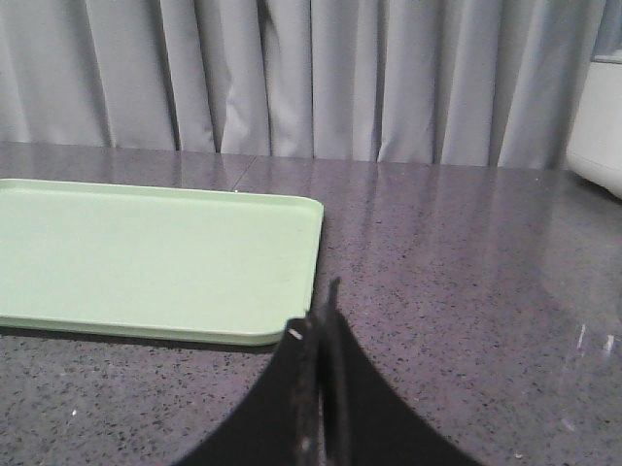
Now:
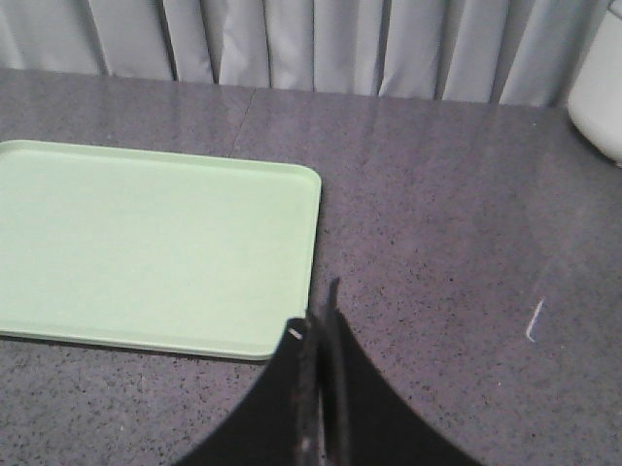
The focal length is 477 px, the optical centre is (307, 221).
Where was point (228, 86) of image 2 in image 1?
[230, 154]
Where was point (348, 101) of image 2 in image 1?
[348, 164]
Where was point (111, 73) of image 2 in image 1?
[115, 145]
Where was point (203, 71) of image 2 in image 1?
[206, 140]
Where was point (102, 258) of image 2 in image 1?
[80, 264]
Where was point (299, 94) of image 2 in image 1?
[299, 159]
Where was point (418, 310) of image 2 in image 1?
[440, 308]
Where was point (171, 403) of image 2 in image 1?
[142, 388]
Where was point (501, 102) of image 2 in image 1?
[500, 165]
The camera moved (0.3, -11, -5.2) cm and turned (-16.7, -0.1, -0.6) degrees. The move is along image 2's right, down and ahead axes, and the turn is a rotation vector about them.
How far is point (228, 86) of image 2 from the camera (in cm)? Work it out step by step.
Same point in image 1: (230, 154)
Lens distortion: small
Without the rotation = (230, 154) rotated by (16.7, 0.1, 0.6) degrees = (225, 1)
Parallax in y = 1 - 86 = -85 px
Pixels from centre = 1 - 221 = -220 px
Depth = (focal length · move down - pixels from centre · move ahead) / parallax = (477 · (-11) - (-220) · (-5.2)) / (-85) = (-5247 - 1144) / (-85) = -6391 / (-85) = 75.2 cm
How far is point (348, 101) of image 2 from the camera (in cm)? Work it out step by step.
Same point in image 1: (348, 164)
Lens distortion: small
Without the rotation = (348, 164) rotated by (16.7, 0.1, 0.6) degrees = (354, 14)
Parallax in y = 14 - 101 = -87 px
Pixels from centre = 14 - 221 = -207 px
Depth = (focal length · move down - pixels from centre · move ahead) / parallax = (477 · (-11) - (-207) · (-5.2)) / (-87) = (-5247 - 1076.4) / (-87) = -6323.4 / (-87) = 72.7 cm
